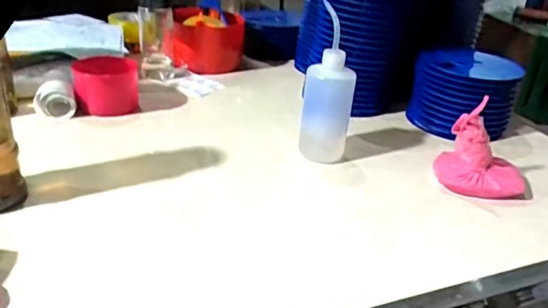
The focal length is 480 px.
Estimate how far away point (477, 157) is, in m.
0.63
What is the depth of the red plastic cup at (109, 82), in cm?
82.7
